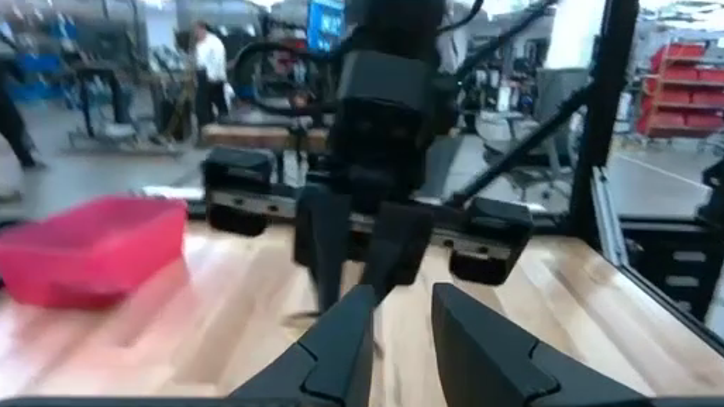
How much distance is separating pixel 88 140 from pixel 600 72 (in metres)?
5.671

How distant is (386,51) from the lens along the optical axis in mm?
275

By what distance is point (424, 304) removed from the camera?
19.31 inches

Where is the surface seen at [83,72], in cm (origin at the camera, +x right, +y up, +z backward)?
(-292.1, 137.3, -485.7)

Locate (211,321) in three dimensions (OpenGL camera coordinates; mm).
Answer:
(-147, -116, -444)

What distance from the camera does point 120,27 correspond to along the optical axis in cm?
474.5

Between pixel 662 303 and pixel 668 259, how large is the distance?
0.242m

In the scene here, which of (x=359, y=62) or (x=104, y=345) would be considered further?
(x=104, y=345)

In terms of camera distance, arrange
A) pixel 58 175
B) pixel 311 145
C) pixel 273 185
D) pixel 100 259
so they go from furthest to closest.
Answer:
1. pixel 58 175
2. pixel 311 145
3. pixel 100 259
4. pixel 273 185

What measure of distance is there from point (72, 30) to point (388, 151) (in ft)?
18.454

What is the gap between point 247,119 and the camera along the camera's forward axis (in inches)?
78.24

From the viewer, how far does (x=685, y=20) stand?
14.842 ft

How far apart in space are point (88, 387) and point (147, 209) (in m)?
0.302

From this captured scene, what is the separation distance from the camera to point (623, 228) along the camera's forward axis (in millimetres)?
697

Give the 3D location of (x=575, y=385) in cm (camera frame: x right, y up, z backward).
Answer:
(2.8, -2.4, -5.9)

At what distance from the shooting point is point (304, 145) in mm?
1746

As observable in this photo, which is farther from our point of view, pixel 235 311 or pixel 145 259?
pixel 145 259

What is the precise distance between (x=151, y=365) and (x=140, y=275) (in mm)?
158

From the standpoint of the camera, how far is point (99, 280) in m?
0.449

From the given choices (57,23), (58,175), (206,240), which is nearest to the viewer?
(206,240)

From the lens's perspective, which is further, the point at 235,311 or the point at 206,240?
the point at 206,240

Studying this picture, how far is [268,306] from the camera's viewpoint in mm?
478

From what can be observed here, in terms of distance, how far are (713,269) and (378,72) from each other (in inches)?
29.00
